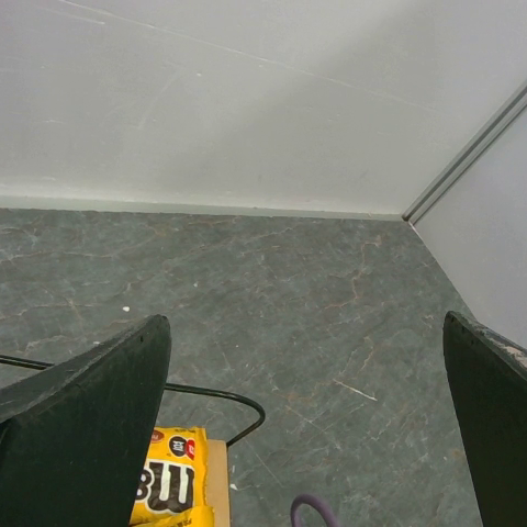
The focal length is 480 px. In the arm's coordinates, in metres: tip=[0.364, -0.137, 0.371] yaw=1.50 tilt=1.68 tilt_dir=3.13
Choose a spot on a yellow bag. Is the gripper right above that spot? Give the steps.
Yellow bag: pixel (171, 482)
Going straight down, the gripper lands at: (157, 504)
Gap right in the image: about 0.005 m
Gap up in the image: about 0.012 m
Image right, in the arm's axes = (cos(yaw), sin(yaw)) = (cos(1.50), sin(1.50)) = (0.071, 0.997)
Image up, in the arm's axes = (-sin(yaw), cos(yaw)) = (-0.997, 0.071)
Move = gap right * image right + gap up * image up = 0.005 * (0.071, 0.997) + 0.012 * (-0.997, 0.071) = (-0.012, 0.006) m
New position = tip + move = (0.364, -0.137) + (-0.012, 0.006) = (0.352, -0.131) m
Length of the move = sqrt((-0.012)^2 + 0.006^2) = 0.013 m
Lined up (within 0.02 m)? 0.013 < 0.02, so yes
